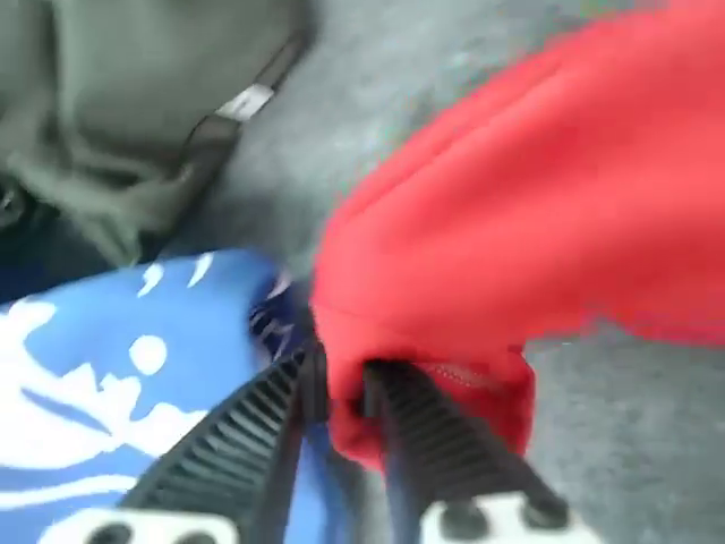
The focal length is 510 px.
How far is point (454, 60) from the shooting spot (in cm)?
17.7

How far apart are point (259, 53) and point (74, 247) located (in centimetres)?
11.6

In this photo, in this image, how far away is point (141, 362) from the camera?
142 millimetres

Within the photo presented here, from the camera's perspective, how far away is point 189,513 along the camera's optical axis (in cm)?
7.6

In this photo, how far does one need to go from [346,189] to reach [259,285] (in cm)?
6.6

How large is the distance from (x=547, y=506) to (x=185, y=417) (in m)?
0.103

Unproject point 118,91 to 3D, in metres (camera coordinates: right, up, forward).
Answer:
(-0.073, 0.055, 0.156)

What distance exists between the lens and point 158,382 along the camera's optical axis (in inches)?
5.62

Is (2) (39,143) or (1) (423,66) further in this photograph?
(1) (423,66)

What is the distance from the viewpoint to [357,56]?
0.600ft

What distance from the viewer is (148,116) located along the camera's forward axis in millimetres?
164

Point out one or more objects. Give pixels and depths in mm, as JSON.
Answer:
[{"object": "blue shirt", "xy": [102, 351], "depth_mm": 143}]

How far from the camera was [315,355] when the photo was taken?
0.128 metres

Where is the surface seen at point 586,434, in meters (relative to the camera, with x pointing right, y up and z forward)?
(0.079, -0.057, 0.180)

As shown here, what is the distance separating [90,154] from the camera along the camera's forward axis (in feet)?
0.522

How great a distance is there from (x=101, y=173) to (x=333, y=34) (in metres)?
0.093

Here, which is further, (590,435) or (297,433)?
(590,435)

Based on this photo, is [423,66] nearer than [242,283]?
No
